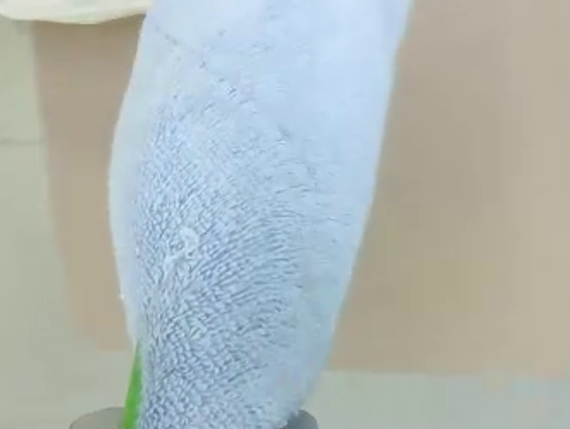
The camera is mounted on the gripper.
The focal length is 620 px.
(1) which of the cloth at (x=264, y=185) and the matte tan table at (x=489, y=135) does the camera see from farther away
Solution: matte tan table
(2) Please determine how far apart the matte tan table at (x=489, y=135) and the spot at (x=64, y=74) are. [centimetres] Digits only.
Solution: 41.0
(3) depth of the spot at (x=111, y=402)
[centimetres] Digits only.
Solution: 181.1
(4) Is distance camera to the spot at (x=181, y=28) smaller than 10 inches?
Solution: yes
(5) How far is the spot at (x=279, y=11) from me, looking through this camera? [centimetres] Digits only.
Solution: 14.3
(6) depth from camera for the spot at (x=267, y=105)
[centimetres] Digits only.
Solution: 13.4
